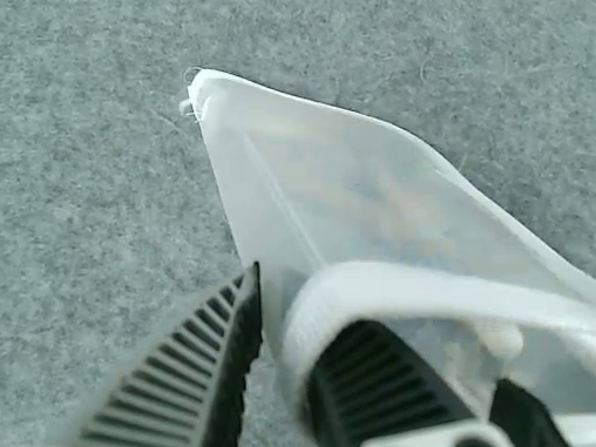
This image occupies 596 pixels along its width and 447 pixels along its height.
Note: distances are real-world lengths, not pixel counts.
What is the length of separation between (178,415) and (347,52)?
305 millimetres

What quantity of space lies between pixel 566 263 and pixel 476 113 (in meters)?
0.113

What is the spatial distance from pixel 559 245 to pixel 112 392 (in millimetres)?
311

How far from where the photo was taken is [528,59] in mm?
370

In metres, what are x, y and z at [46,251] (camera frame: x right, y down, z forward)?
(-0.132, 0.015, 0.287)

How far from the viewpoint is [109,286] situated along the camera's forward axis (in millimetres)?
286

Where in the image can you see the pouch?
(347,173)

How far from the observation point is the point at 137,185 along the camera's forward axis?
30.4cm

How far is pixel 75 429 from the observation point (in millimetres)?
82

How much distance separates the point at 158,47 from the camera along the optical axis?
1.084ft

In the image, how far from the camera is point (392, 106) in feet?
1.123

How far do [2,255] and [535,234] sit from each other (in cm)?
30.7

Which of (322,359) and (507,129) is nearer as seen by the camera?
(322,359)

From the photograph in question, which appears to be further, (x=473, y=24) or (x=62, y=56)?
(x=473, y=24)

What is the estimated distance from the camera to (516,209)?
333 millimetres

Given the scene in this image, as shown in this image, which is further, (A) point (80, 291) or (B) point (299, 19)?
(B) point (299, 19)

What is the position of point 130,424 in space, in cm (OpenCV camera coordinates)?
(-2.6, 3.1, 8.4)

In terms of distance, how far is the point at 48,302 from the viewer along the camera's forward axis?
11.00 inches
